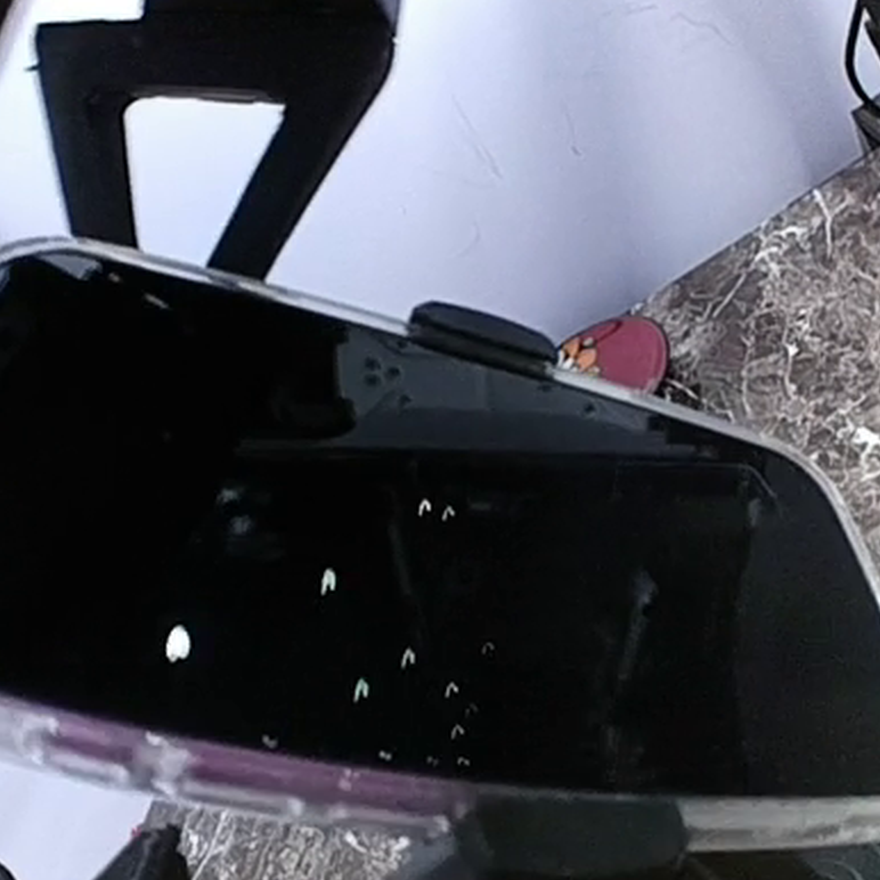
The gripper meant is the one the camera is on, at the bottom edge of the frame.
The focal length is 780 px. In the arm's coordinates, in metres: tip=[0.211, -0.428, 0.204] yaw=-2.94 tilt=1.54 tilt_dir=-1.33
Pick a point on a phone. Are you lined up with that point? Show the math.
Phone: at (276, 557)
Where the gripper would land if it went straight down: (396, 862)
Offset right in the picture ≈ 0.017 m (measured in the arm's xy plane; from this camera angle, the point appears left of the landing spot)
Offset up in the picture ≈ 0.015 m
Picture right, in the arm's axes = (cos(yaw), sin(yaw)) = (cos(-2.94), sin(-2.94)) = (-0.980, -0.200)
Picture up, in the arm's axes = (-sin(yaw), cos(yaw)) = (0.200, -0.980)
Move = offset right × picture right + offset up × picture up = 0.017 × (-0.980, -0.200) + 0.015 × (0.200, -0.980) = (-0.014, -0.018) m
Target = tip + move = (0.211, -0.428) + (-0.014, -0.018) = (0.197, -0.446) m
Distance to move = √((-0.014)² + (-0.018)²) = 0.023 m
Lined up (within 0.02 m)? 0.023 ≥ 0.02, so no
